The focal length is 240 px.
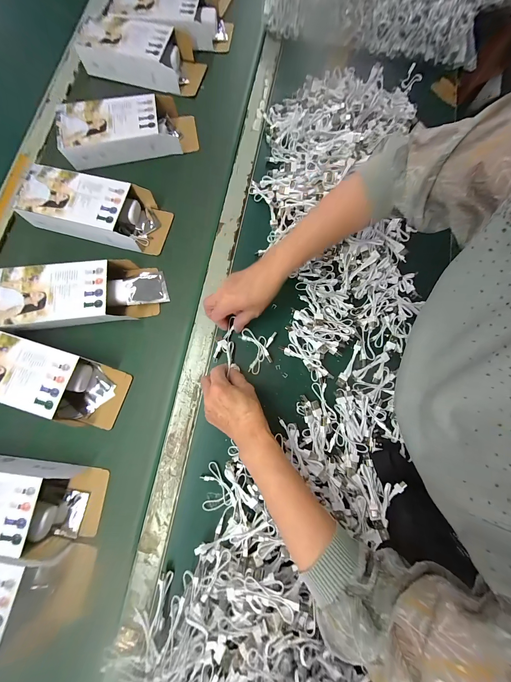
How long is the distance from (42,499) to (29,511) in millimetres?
43

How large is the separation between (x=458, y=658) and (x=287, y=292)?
0.415m

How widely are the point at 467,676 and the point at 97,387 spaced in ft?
1.612

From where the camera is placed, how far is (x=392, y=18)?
47.6cm

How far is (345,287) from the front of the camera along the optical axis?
1.369 feet

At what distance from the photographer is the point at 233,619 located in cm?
29.1

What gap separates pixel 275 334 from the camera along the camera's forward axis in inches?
16.04

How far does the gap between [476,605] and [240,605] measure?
25.2 cm

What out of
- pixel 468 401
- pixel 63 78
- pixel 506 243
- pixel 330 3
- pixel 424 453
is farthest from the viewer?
pixel 63 78

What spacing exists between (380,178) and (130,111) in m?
0.488

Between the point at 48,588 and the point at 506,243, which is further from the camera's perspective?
the point at 48,588

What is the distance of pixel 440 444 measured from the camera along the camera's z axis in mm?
260

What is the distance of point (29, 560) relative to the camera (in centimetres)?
32.3

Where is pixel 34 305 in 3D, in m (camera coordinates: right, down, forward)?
(-0.351, -0.057, 0.388)

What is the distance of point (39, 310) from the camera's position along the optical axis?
15.22 inches

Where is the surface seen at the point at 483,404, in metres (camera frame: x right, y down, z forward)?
(0.213, 0.059, 0.227)

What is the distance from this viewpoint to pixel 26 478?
0.341 metres

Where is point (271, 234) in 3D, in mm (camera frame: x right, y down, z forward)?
(29, -197, 452)

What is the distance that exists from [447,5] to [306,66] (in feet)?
0.881

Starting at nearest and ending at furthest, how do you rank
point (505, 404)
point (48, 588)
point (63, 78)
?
point (505, 404) → point (48, 588) → point (63, 78)

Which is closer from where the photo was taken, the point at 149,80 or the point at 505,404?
the point at 505,404

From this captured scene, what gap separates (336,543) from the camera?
10.10 inches

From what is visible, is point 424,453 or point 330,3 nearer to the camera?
point 424,453
